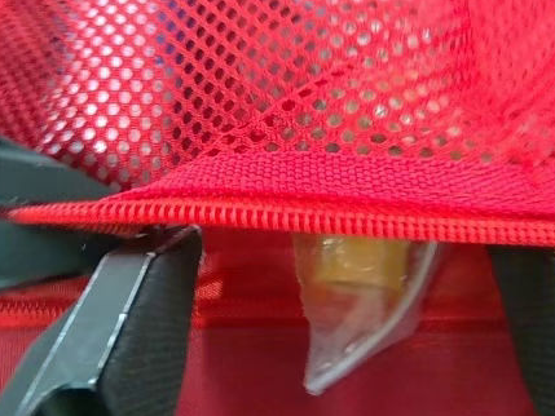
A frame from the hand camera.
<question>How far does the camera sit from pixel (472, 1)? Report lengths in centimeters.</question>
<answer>The camera is 11.4 cm from pixel (472, 1).</answer>
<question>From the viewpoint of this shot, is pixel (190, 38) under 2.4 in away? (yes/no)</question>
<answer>no</answer>
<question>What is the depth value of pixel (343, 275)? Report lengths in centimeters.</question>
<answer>Around 10.0 cm.</answer>
